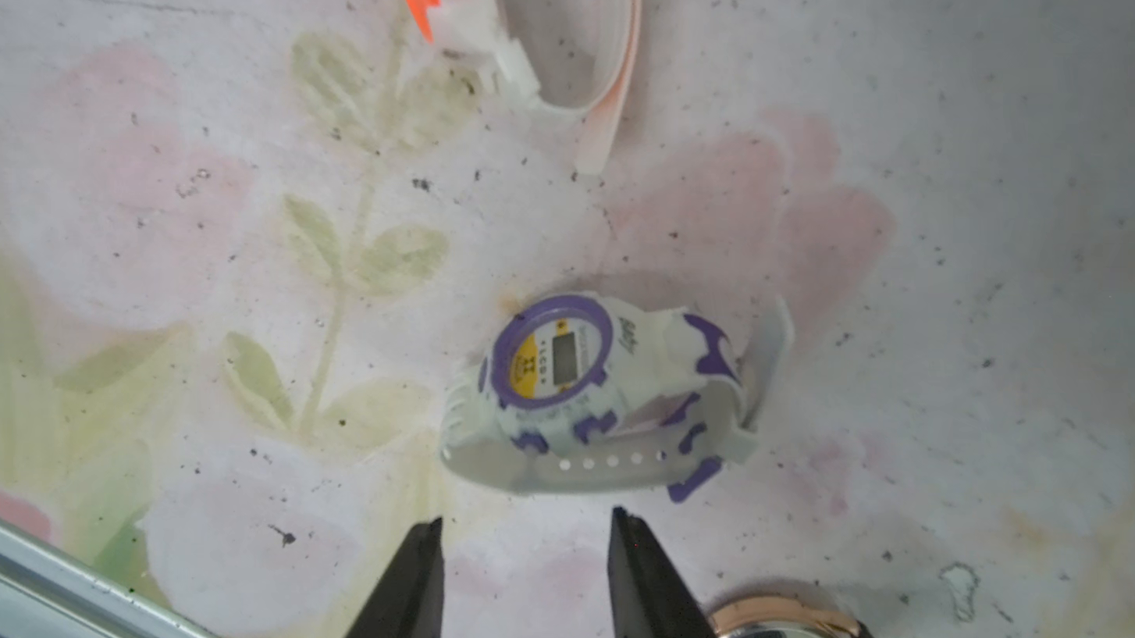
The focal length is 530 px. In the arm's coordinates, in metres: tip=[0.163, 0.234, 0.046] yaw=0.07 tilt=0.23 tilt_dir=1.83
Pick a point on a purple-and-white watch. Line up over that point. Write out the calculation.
Purple-and-white watch: pixel (553, 361)
Where the gripper would land: (530, 434)
Gap right in the picture ≈ 0.004 m
Gap up in the picture ≈ 0.028 m
Picture right, in the arm's axes = (cos(yaw), sin(yaw)) = (cos(0.07), sin(0.07)) = (0.998, 0.070)
Picture up, in the arm's axes = (-sin(yaw), cos(yaw)) = (-0.070, 0.998)
Move = gap right × picture right + gap up × picture up = 0.004 × (0.998, 0.070) + 0.028 × (-0.070, 0.998) = (0.002, 0.028) m
New position = tip + move = (0.163, 0.234) + (0.002, 0.028) = (0.165, 0.262) m
Distance to move = √(0.002² + 0.028²) = 0.028 m
Lined up before moving (within 0.02 m)? 0.028 ≥ 0.02, so no
